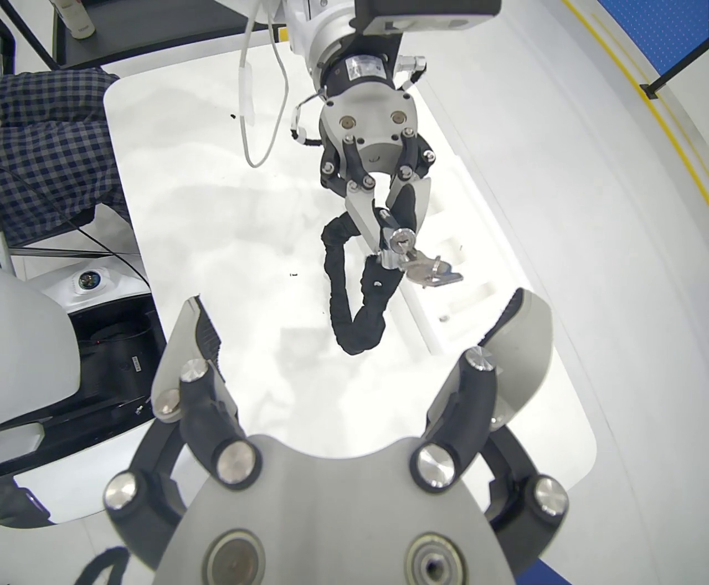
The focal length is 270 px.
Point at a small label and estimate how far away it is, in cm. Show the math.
Location: (363, 68)
Endpoints: (346, 68), (384, 66)
Span in pixels = sqrt((384 - 346)^2 + (68 - 66)^2) = 38 px
Actual span: about 3.0 cm
Distance = focal length * actual span / span in pixels = 270 * 3.0 / 38 = 21.3 cm
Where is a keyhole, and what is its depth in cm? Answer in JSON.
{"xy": [401, 239], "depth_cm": 17.6}
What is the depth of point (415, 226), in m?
0.185
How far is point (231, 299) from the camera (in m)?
0.407
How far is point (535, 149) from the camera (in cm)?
137.0
